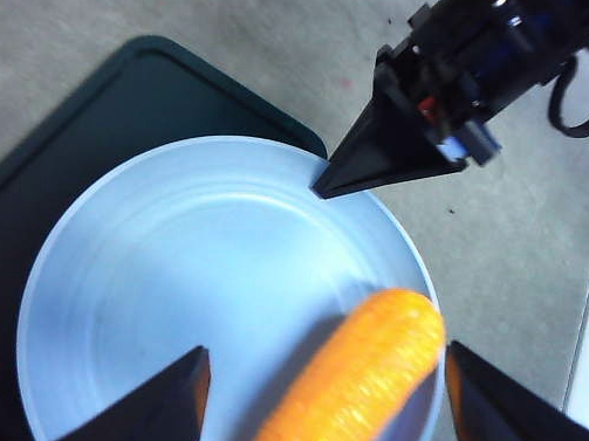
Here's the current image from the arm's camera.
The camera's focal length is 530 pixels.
Question: From where the camera stands, is the surface at (x=143, y=7) or the corn at (x=338, y=407) closer? Use a full sentence.
Answer: For the surface at (x=143, y=7) versus the corn at (x=338, y=407), closer to the camera is the corn at (x=338, y=407).

Question: what is distance of the surface at (x=77, y=402) to the camera
Use a full sentence.
Answer: In this image, the depth of the surface at (x=77, y=402) is roughly 241 millimeters.

Question: Estimate depth: the surface at (x=385, y=225). Use a full sentence.
Answer: The surface at (x=385, y=225) appears at a camera distance of 302 millimeters.

Question: What's the depth to the surface at (x=533, y=225)? Use a full sentence.
Answer: From the viewpoint of this photo, the surface at (x=533, y=225) is 428 millimeters away.

Question: How far is the corn at (x=338, y=407) from the surface at (x=385, y=225)? Use a full sentence.
Answer: In the real scene, the corn at (x=338, y=407) and the surface at (x=385, y=225) are separated by 109 millimeters, point to point.

